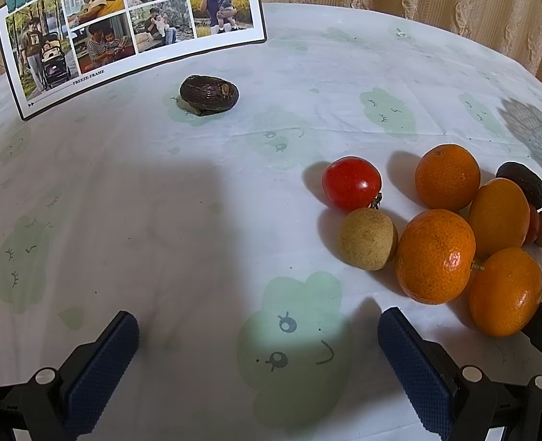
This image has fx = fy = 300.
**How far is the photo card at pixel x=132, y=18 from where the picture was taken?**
23 cm

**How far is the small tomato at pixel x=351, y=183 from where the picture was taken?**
13 cm

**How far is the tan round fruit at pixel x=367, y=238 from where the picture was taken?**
11 cm

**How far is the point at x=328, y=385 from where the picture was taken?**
10 cm

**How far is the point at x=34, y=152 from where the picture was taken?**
19 cm

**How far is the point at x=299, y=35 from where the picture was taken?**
32 cm

